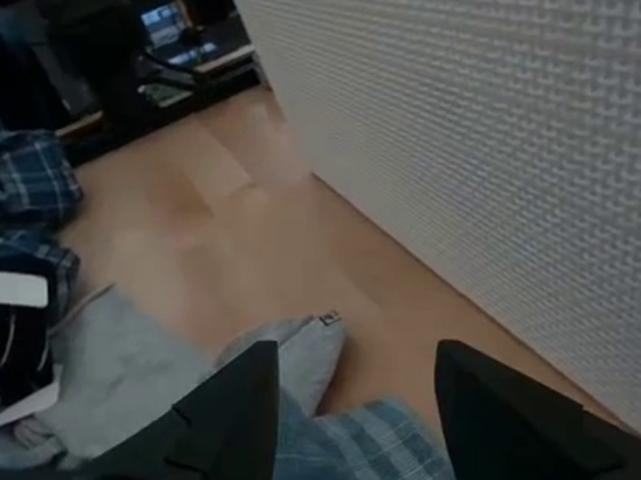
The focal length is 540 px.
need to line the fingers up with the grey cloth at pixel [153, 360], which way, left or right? That's left.
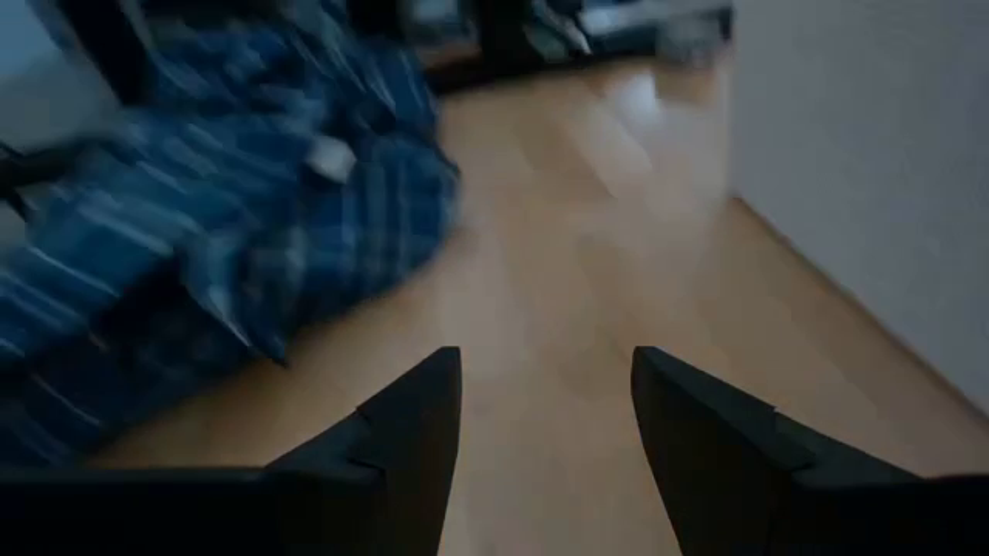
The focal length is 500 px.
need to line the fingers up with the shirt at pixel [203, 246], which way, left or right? That's left.
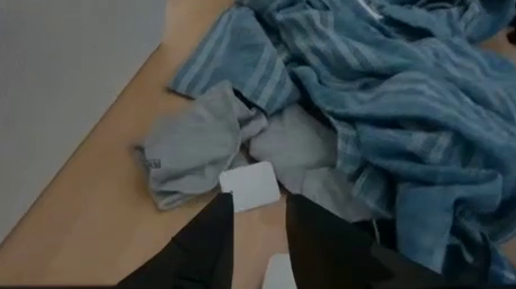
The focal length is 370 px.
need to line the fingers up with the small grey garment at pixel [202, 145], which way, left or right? That's left.
